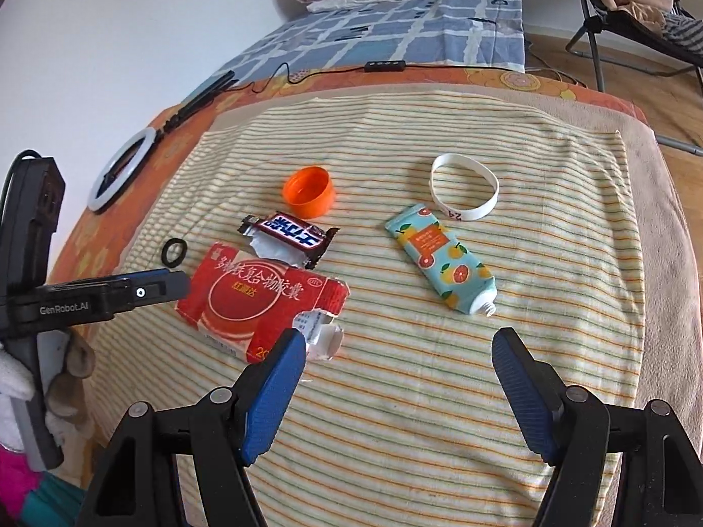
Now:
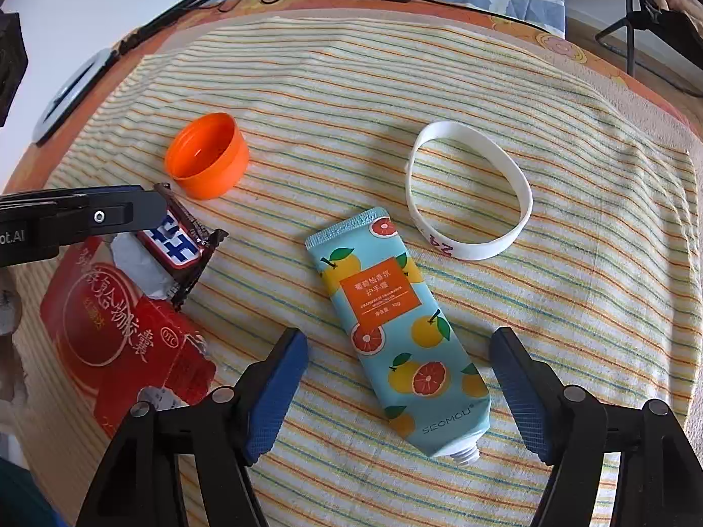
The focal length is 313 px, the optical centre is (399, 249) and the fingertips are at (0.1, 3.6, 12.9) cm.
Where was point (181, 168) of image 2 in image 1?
[294, 199]
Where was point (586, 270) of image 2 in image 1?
[538, 214]
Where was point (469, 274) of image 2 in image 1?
[472, 226]
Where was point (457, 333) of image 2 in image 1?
[471, 254]
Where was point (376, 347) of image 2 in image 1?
[432, 264]
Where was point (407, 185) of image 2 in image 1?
[432, 191]
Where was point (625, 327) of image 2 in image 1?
[571, 241]
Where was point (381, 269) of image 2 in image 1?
[427, 230]
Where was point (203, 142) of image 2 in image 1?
[303, 184]
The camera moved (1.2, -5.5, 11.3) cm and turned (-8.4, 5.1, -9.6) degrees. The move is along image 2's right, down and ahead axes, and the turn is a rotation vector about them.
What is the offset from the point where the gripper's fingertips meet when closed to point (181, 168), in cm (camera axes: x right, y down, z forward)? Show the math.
Same point in image 1: (294, 199)
Lens distortion: too large to triangulate
Depth: about 13.6 cm
Right of the camera: about -11.9 cm
Down from the camera: about -4.4 cm
From the fingertips = (right, down, depth) - fingertips = (-11.9, -4.4, 13.6) - (0.1, 3.6, 12.9) = (-12.0, -8.0, 0.7) cm
Between the fingers? no
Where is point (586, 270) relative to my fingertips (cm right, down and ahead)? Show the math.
Same point in image 1: (538, 214)
Lens distortion: large, but it mostly cancels out here
Corrected for the turn = (538, 214) rotated by (8.4, -5.1, 9.6) degrees = (516, 190)
Shift in y = 190 - 270 = -80 px
Pixels from centre = 190 - 249 = -59 px
Depth = (focal length * move down - pixels from centre * move ahead) / shift = (313 * (-5.5) - (-59) * 11.3) / (-80) = (-1721.5 - (-666.7)) / (-80) = -1054.8 / (-80) = 13.2 cm
Right of the camera: about 9.1 cm
Down from the camera: about 1.0 cm
From the fingertips = (right, down, depth) - fingertips = (9.1, 1.0, 13.2) - (0.1, 3.6, 12.9) = (9.0, -2.6, 0.3) cm
Between the fingers? no
